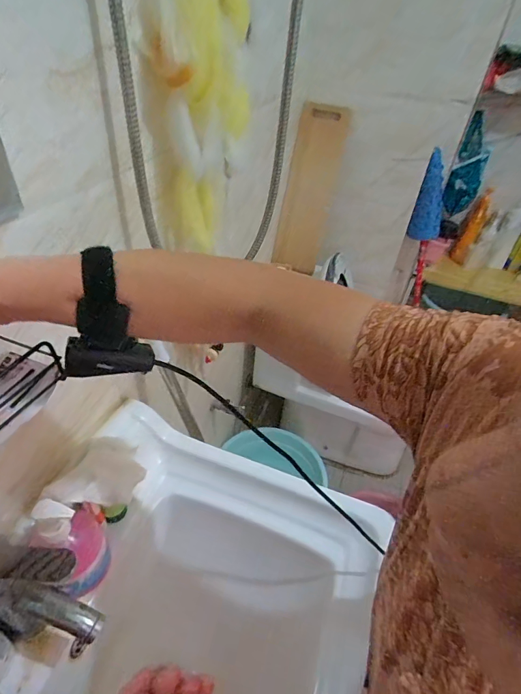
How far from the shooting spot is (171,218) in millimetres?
623

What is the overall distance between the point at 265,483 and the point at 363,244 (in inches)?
43.64

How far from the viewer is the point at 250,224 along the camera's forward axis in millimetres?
1200

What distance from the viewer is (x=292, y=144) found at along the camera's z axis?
1.11 m

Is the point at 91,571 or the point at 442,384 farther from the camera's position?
the point at 91,571

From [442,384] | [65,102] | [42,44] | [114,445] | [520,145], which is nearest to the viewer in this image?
[442,384]

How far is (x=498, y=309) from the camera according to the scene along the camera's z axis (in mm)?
1449

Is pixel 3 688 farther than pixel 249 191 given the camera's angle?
No

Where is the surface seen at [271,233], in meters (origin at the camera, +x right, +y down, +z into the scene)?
(0.037, -0.394, 1.363)

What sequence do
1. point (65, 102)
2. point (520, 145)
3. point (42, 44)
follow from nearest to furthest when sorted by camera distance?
1. point (42, 44)
2. point (65, 102)
3. point (520, 145)

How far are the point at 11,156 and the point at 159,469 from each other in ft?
1.51

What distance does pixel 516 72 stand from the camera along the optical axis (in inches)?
43.09

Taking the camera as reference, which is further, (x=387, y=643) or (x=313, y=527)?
(x=313, y=527)

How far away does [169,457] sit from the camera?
24.95 inches

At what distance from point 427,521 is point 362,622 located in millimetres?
351

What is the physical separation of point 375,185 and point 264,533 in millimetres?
1145

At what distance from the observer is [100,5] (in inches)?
14.97

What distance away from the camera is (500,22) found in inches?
48.85

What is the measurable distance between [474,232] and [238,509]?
1.40 meters

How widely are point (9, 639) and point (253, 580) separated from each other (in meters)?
0.31

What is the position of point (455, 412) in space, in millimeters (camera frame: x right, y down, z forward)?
(117, 39, 234)

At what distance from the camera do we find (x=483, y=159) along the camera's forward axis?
4.317 ft

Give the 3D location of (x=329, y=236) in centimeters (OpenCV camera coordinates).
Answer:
(25.3, -40.5, 143.4)
